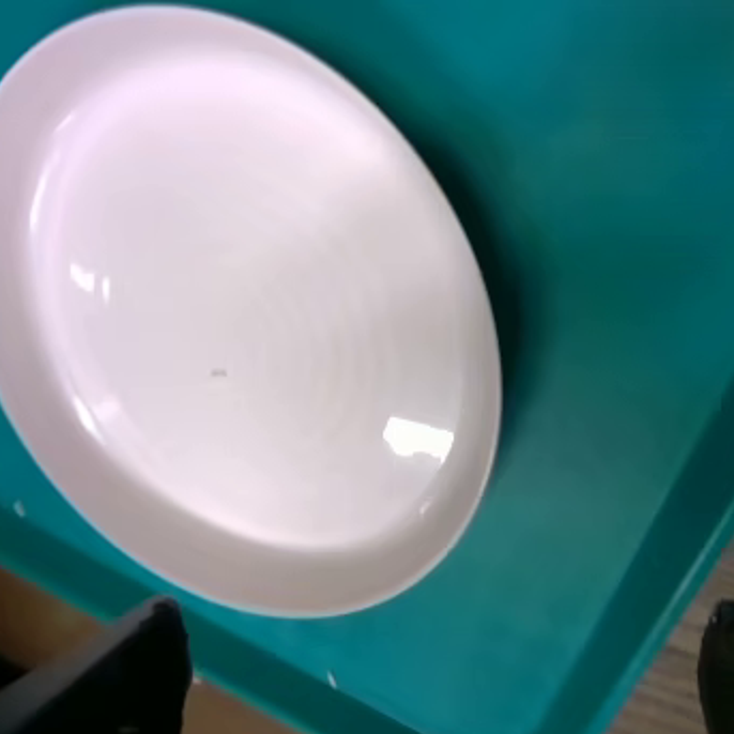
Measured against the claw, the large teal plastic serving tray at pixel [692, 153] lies right.
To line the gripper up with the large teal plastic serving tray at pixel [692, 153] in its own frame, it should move 0.058 m right and 0.053 m up.
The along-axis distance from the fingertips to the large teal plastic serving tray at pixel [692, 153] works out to 0.098 m.
